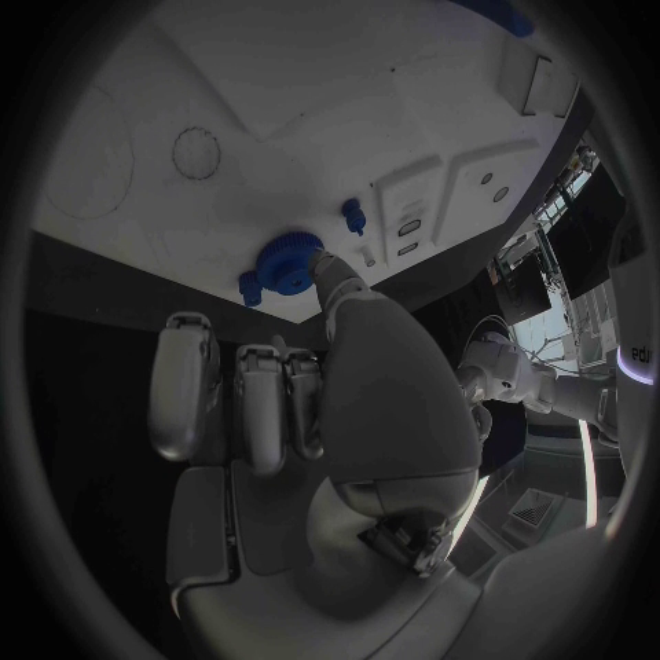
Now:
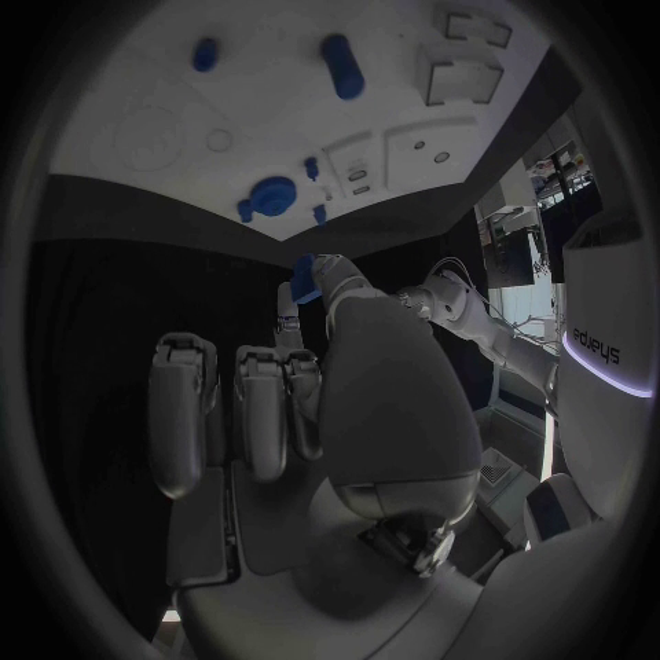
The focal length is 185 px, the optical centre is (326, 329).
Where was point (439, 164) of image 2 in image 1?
[496, 203]
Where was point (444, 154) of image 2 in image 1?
[504, 190]
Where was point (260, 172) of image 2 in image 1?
[271, 225]
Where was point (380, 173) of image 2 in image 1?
[432, 222]
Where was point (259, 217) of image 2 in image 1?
[271, 297]
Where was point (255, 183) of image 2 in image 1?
[263, 244]
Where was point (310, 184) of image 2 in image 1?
[346, 244]
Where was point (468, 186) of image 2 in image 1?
[505, 227]
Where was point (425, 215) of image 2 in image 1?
[458, 269]
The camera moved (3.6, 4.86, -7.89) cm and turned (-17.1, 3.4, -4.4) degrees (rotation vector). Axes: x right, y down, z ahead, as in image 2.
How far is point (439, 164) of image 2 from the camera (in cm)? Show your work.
Same point in image 1: (496, 203)
Lens distortion: too large to triangulate
Depth ~ 19.2 cm
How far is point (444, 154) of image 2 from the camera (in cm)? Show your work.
Same point in image 1: (504, 190)
Lens distortion: too large to triangulate
Depth ~ 17.1 cm
